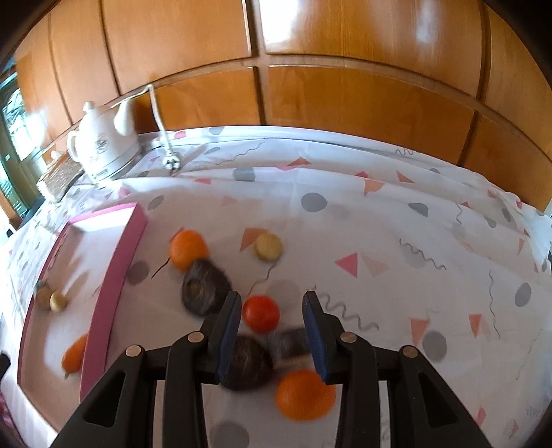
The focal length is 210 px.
Can I get the width of the pale yellow fruit at (268, 246)?
1. 1.1 inches
2. 1.7 inches
3. 2.6 inches
Answer: 1. 1.1 inches
Tell me the distance from the camera to the small red-orange fruit at (260, 313).
1. 12.2 inches
2. 5.9 inches
3. 2.9 inches
Answer: 2. 5.9 inches
What's the distance to the tray at (114, 275) from the camera position?
1. 26.0 inches
2. 6.8 inches
3. 13.3 inches
4. 3.5 inches
Answer: 2. 6.8 inches
